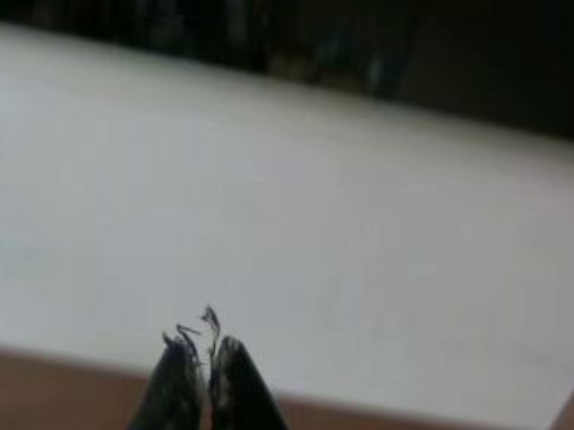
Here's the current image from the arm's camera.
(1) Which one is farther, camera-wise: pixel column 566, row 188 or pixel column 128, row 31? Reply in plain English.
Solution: Given pixel column 566, row 188 and pixel column 128, row 31, the farther one from the lens is pixel column 566, row 188.
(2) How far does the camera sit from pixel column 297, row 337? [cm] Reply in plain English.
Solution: Looking through the camera, pixel column 297, row 337 is about 66.3 cm away.
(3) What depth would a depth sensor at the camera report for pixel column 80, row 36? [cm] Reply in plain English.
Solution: In camera coordinates, pixel column 80, row 36 has a depth of 48.7 cm.
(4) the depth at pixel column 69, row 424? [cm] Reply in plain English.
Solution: In this image, the depth of pixel column 69, row 424 is roughly 52.5 cm.
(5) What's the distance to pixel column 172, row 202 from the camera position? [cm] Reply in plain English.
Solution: Pixel column 172, row 202 sits 55.5 cm from the camera.
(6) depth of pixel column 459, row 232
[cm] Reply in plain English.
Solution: The distance from the camera to pixel column 459, row 232 is 62.2 cm.
